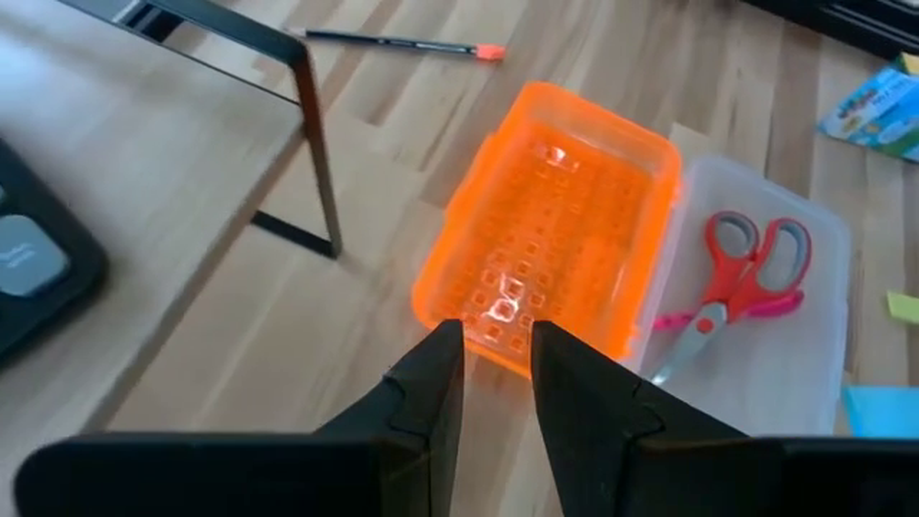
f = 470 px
1. Reading the image from its right edge, does the scissors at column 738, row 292 come later than the orange lid?
no
2. Would moving the gripper leftward in the image take it from the orange lid toward the scissors?
no
